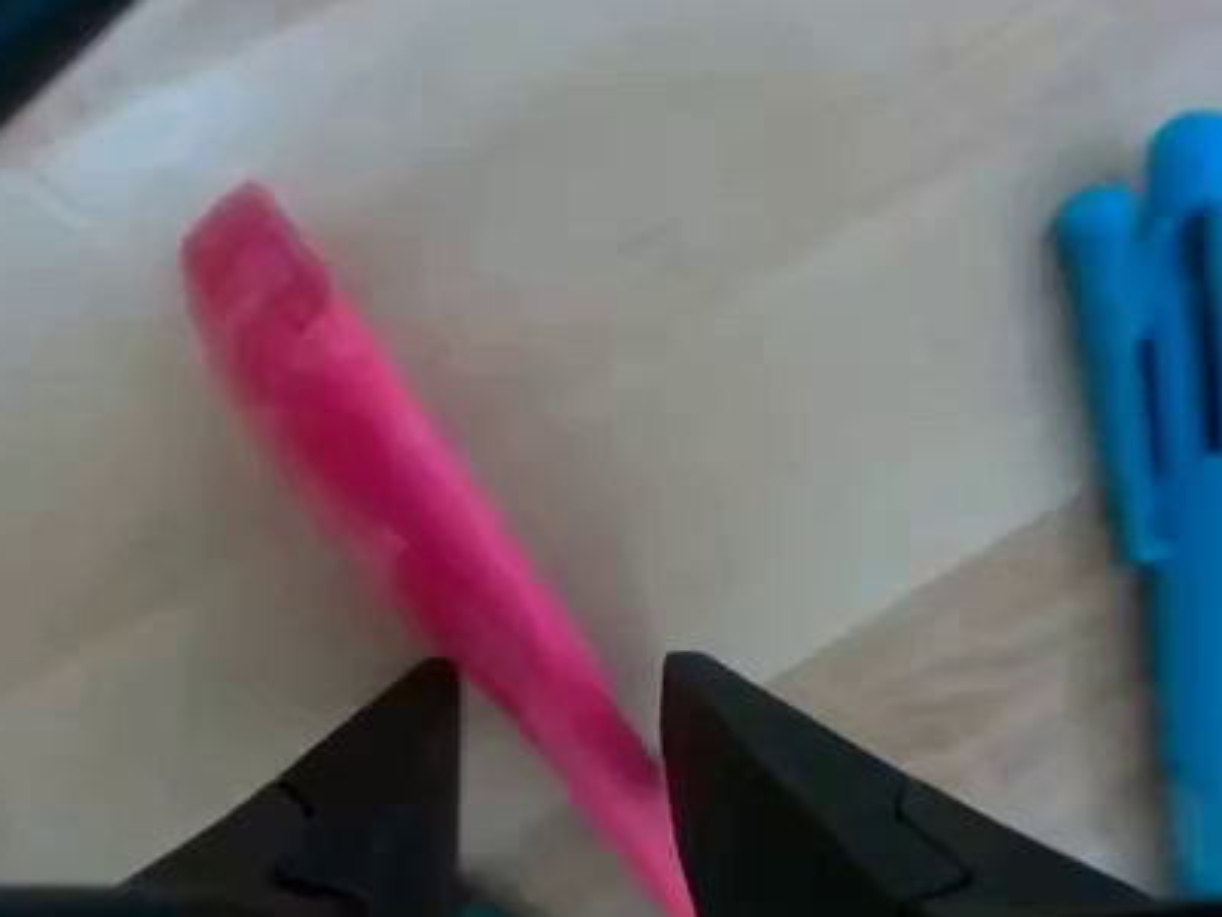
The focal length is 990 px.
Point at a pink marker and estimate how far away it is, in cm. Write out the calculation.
Location: (413, 539)
Edges: (412, 619), (517, 545)
Apparent size = sqrt((517 - 412)^2 + (619 - 545)^2) = 128 px
Actual size ≈ 1.4 cm
Depth = focal length * actual size / apparent size = 990 * 1.4 / 128 = 10.8 cm
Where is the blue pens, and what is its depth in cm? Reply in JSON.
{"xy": [1189, 432], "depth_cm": 11.2}
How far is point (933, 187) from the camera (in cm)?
11.1
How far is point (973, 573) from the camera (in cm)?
12.1
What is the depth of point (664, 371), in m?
0.109
